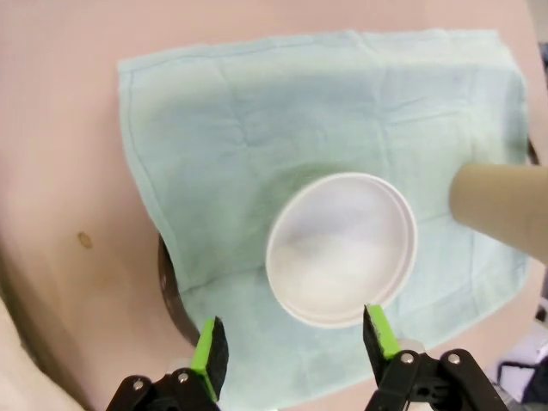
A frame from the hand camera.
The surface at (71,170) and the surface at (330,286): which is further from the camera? the surface at (330,286)
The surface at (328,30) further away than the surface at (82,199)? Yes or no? yes
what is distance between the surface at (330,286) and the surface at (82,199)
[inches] around 8.3 inches
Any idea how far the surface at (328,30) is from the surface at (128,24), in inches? around 6.5 inches
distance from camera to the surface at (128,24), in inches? around 7.4 inches
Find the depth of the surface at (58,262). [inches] around 8.0 inches
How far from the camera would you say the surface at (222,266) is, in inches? around 9.6 inches
